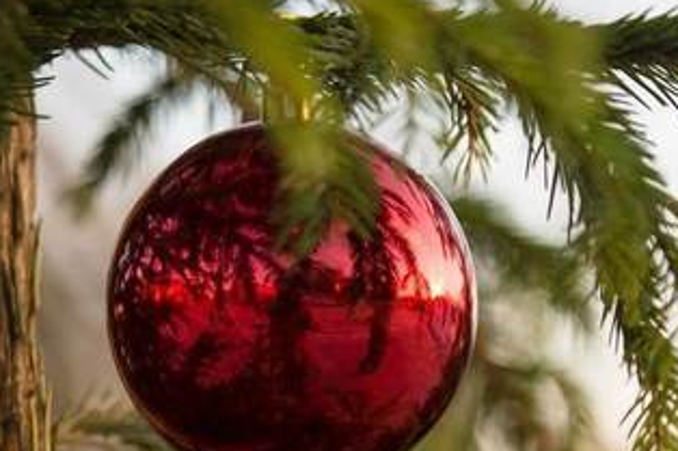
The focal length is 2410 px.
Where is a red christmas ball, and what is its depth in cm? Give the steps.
Location: (288, 316)
Opposite edges: (111, 272), (465, 363)
Apparent size = sqrt((465 - 111)^2 + (363 - 272)^2) = 366 px
Physical size ≈ 6.6 cm
Distance = focal length * physical size / apparent size = 2410 * 6.6 / 366 = 43.5 cm
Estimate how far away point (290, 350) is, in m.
0.427
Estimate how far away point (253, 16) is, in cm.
36.4
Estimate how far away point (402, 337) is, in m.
0.434
